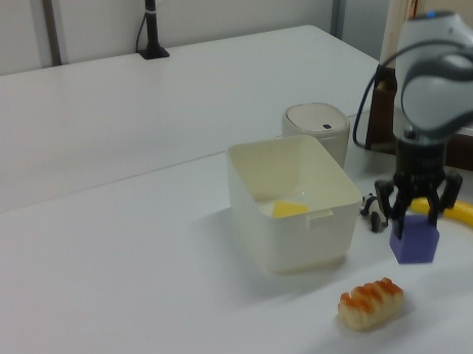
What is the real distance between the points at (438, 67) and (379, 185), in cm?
26.6
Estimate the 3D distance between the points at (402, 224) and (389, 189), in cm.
6.6
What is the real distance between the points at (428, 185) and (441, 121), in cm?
22.7
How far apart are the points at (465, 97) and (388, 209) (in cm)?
29.0
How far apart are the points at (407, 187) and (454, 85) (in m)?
0.265
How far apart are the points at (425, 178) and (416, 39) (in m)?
0.225
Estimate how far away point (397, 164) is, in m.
0.945
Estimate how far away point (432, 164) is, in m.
0.917
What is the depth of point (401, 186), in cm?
95.2
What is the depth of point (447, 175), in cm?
97.4
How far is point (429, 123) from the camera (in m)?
0.753
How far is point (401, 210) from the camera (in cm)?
97.0
